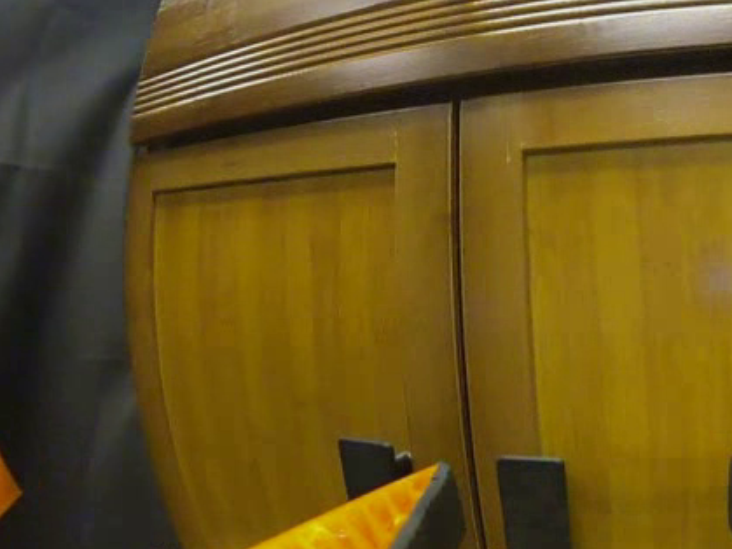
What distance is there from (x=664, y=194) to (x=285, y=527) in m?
0.354

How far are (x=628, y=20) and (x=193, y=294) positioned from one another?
13.53 inches

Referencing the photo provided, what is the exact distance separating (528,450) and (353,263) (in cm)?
15.1

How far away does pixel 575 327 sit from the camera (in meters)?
0.255

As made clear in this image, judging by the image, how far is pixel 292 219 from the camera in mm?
349

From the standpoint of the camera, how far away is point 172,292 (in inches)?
16.04

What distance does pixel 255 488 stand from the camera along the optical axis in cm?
38.0

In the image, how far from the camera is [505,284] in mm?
274

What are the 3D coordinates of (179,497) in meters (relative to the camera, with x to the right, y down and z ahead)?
(-0.177, 0.212, 0.428)

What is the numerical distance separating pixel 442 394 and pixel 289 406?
112 mm

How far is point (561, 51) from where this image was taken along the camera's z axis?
9.80 inches

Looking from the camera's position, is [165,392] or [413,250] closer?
[413,250]

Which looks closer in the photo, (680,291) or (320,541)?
(320,541)

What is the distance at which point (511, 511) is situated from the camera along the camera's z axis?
241mm

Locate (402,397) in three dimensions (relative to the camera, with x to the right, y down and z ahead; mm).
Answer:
(17, 78, 310)

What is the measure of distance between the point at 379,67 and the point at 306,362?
0.667 ft

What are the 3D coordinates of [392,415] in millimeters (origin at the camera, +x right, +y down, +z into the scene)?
(11, 91, 315)

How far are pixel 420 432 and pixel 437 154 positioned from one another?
174mm

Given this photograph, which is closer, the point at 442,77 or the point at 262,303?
the point at 442,77

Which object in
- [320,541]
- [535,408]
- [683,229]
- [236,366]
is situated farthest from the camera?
[236,366]

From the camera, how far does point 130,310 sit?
0.427 m

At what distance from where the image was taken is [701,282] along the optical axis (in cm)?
22.0

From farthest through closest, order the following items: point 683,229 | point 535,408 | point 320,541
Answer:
point 535,408 > point 683,229 > point 320,541
